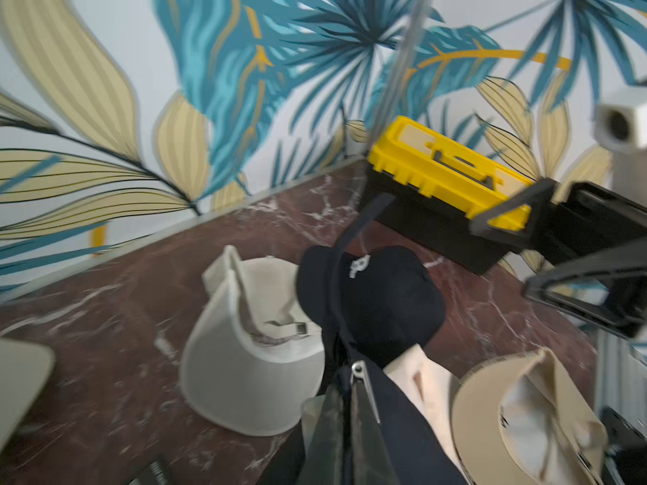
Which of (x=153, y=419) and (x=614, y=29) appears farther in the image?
(x=614, y=29)

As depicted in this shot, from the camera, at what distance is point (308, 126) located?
61.5 centimetres

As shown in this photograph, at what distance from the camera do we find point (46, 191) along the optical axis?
0.360 meters

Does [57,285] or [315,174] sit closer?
[57,285]

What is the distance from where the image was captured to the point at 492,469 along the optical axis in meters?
0.339

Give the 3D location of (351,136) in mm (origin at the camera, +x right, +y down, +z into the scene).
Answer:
(82, -280, 760)

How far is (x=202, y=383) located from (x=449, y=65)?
0.755m

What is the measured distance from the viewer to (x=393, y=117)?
2.508 feet

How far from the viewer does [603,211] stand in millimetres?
187

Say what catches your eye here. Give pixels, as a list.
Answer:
- dark strap [357, 230]

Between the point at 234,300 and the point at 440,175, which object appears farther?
the point at 440,175

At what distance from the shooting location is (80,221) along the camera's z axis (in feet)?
1.336

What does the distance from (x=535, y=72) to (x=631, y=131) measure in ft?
1.626

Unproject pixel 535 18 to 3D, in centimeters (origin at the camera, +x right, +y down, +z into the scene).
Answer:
(40.6, -40.0, 48.2)

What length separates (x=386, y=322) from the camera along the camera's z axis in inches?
15.11

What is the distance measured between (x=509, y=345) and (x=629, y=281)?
41.3cm

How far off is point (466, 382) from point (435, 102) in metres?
0.610

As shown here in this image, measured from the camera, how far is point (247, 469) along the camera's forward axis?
0.315m
